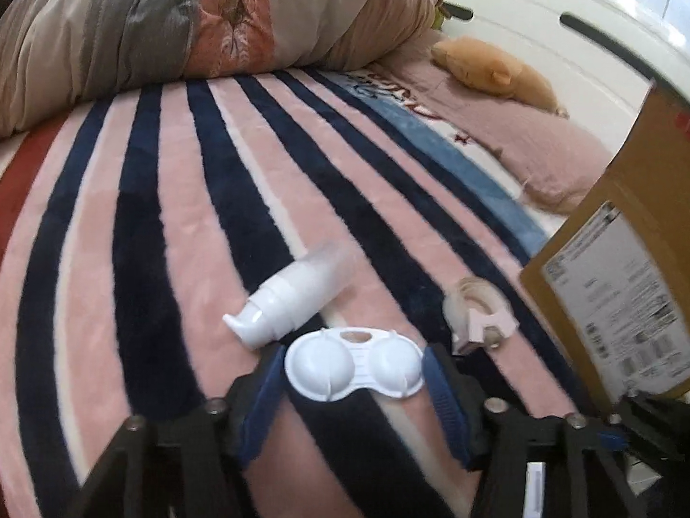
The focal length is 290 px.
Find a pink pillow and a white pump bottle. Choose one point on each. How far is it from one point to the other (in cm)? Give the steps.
Pink pillow: pixel (538, 145), depth ≈ 30.2 cm
White pump bottle: pixel (292, 296), depth ≈ 11.5 cm
Gap across the image ≈ 31.6 cm
Depth gap = 30.2 - 11.5 = 18.7 cm
Total distance = √(gap across the image² + depth gap²) = √(31.6² + 18.7²) = 36.7 cm
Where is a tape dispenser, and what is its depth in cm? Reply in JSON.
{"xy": [478, 315], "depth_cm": 14.2}
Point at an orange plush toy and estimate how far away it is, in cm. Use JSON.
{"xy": [495, 68], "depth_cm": 32.7}
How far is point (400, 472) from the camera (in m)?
0.097
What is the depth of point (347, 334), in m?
0.129
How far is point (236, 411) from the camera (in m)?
0.075
